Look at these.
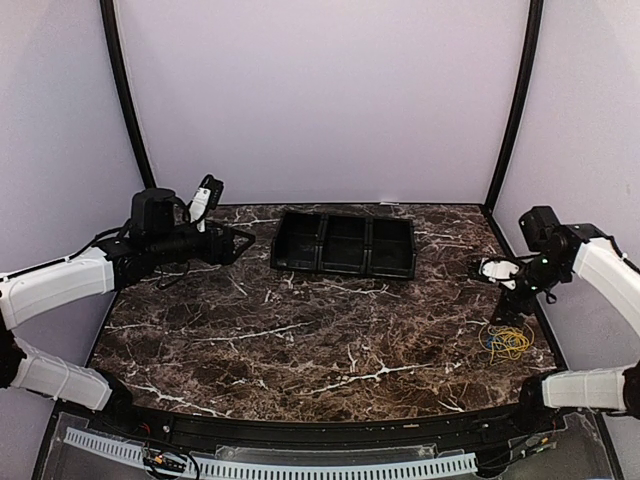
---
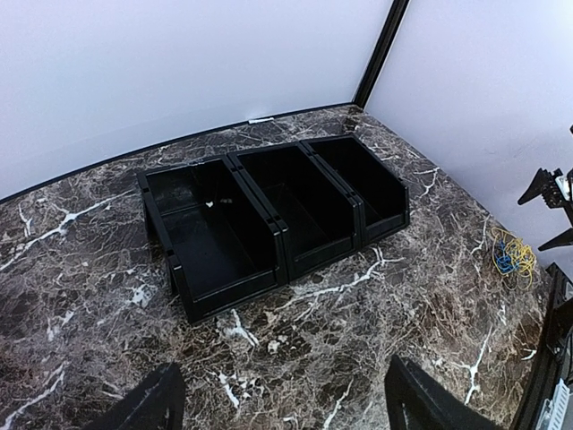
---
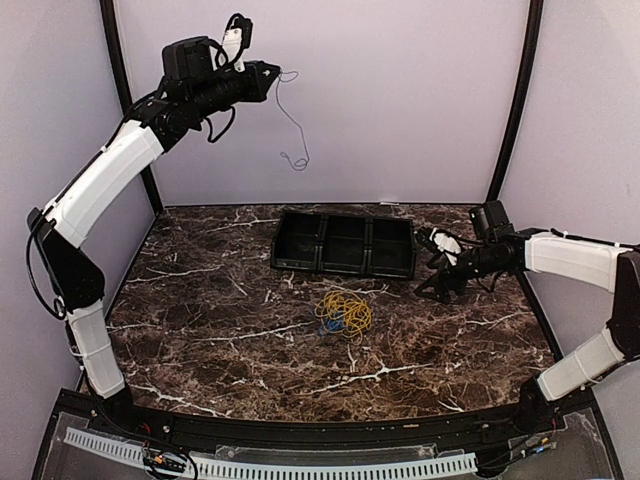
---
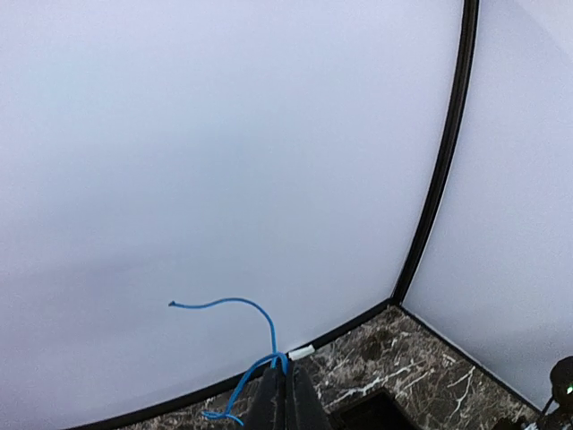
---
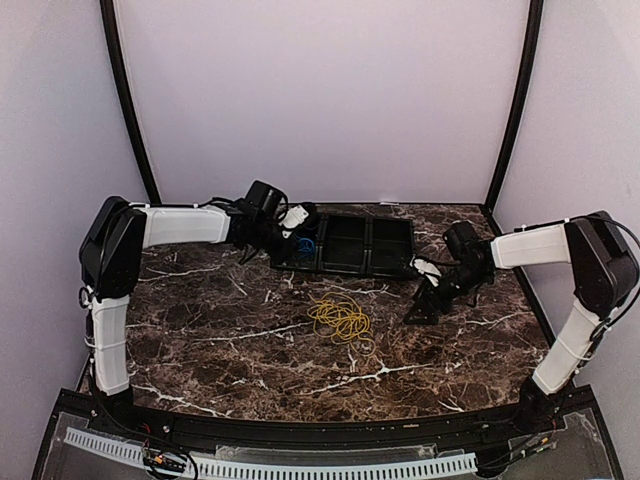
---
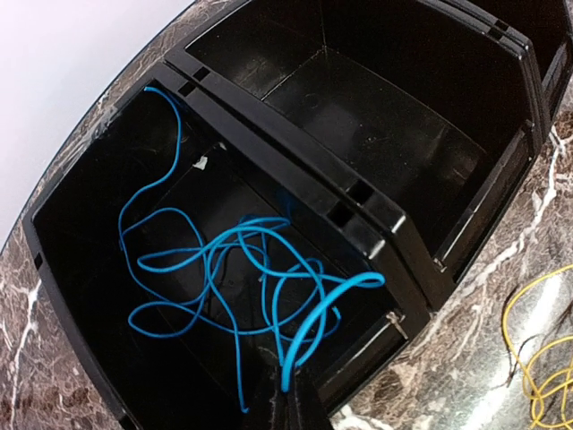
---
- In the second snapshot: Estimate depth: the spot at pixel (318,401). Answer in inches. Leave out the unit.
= 11.1
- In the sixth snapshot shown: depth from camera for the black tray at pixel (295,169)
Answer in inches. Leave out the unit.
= 4.1
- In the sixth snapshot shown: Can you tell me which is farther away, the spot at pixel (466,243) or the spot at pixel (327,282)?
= spot at pixel (327,282)
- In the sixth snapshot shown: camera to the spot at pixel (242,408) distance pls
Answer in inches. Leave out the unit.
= 6.0
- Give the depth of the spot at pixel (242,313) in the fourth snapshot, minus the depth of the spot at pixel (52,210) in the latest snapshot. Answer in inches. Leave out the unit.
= 14.8
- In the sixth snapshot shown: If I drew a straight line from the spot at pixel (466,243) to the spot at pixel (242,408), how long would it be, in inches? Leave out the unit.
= 5.8
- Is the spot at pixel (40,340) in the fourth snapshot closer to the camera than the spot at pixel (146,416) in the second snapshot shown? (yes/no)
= no
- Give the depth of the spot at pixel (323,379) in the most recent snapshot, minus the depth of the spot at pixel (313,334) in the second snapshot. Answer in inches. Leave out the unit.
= -8.8
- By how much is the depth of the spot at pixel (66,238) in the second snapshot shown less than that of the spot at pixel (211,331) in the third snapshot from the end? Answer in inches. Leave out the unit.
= 6.1
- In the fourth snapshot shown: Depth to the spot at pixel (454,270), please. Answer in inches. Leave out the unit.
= 28.2
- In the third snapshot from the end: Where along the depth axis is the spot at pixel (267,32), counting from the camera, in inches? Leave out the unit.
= 12.8
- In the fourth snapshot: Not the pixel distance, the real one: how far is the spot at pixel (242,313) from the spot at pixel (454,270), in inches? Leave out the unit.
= 22.3
